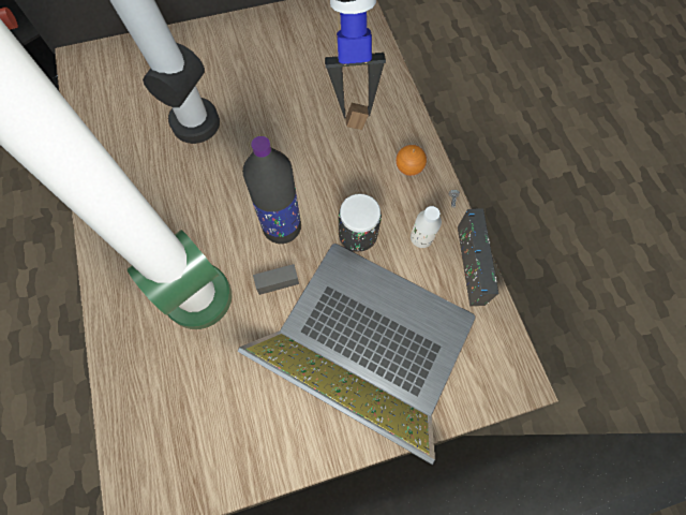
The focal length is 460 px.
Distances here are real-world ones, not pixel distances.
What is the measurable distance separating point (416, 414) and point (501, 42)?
2169 mm

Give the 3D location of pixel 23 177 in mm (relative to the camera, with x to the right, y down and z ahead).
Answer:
(-1416, -354, 2040)

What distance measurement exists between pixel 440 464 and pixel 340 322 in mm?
467

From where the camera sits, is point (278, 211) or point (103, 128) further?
point (103, 128)

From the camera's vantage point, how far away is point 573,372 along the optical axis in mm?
1763

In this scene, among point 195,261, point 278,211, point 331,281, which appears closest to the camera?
point 195,261

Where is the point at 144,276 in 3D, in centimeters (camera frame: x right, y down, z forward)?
(-32.9, 3.1, 76.2)

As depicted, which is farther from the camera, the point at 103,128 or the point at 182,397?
the point at 103,128

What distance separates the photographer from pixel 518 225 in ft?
6.517

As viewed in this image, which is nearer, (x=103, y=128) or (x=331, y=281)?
(x=331, y=281)

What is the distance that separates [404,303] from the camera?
961 mm

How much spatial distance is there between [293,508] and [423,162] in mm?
928

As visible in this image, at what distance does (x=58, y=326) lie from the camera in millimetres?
1801

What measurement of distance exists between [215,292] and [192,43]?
71.4cm

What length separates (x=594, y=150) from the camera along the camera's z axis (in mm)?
2131

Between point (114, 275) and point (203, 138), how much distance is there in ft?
1.225

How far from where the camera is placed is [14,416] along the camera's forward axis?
1.679 meters

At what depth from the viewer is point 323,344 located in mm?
927

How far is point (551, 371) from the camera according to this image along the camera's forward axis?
1764 mm

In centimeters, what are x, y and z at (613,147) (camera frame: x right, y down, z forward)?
(125.6, -51.0, 213.9)

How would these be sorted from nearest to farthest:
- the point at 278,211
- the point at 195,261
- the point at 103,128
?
1. the point at 195,261
2. the point at 278,211
3. the point at 103,128

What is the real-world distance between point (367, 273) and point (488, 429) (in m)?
1.038

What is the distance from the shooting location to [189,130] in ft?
3.551
